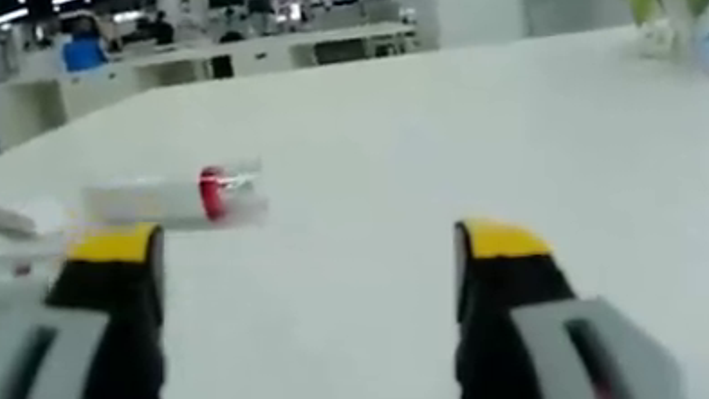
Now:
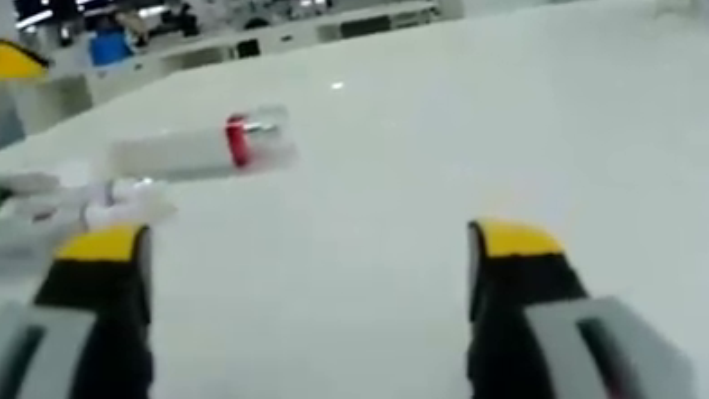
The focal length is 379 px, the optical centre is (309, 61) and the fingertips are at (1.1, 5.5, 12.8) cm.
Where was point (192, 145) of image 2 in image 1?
[165, 196]
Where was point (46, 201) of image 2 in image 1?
[22, 248]
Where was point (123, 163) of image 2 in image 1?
[98, 210]
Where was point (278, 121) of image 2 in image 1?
[251, 177]
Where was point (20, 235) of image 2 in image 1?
out of view
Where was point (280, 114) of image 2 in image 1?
[254, 170]
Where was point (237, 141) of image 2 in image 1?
[210, 195]
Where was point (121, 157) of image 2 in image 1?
[96, 205]
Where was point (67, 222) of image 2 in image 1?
[46, 281]
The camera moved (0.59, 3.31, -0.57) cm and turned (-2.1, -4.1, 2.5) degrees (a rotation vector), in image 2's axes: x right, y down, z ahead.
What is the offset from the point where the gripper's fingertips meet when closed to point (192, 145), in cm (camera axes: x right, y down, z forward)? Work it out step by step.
In image 1: (165, 196)
Lens distortion: too large to triangulate
Depth by eye ~ 28.9 cm
Right of the camera ~ -9.4 cm
Down from the camera ~ 6.8 cm
Offset = (right, down, depth) - fingertips = (-9.4, 6.8, 28.9) - (1.1, 5.5, 12.8) = (-10.5, 1.3, 16.1) cm
Would the fingertips close on that exact spot? no
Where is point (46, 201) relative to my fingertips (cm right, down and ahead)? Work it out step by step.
In image 1: (22, 248)
Lens distortion: too large to triangulate
Depth by eye ~ 20.2 cm
Right of the camera ~ -18.2 cm
Down from the camera ~ 9.7 cm
Offset = (right, down, depth) - fingertips = (-18.2, 9.7, 20.2) - (1.1, 5.5, 12.8) = (-19.3, 4.2, 7.4) cm
Would the fingertips close on that exact spot? no
